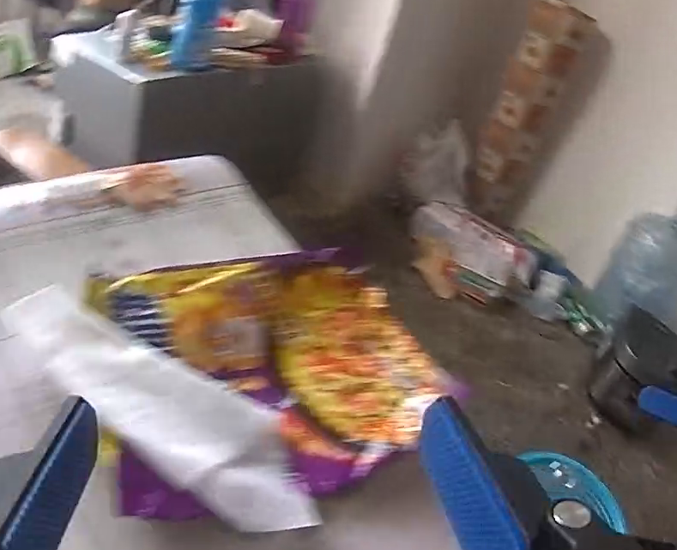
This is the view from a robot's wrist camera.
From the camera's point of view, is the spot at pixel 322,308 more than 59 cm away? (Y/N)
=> N.
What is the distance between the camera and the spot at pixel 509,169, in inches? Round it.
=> Roughly 63 in.
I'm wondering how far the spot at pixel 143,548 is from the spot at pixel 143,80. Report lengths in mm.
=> Roughly 875 mm.
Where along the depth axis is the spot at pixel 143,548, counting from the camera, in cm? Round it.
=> Roughly 22 cm.
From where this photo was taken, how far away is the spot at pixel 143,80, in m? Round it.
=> Roughly 0.89 m.
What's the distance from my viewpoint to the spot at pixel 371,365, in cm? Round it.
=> Roughly 34 cm.
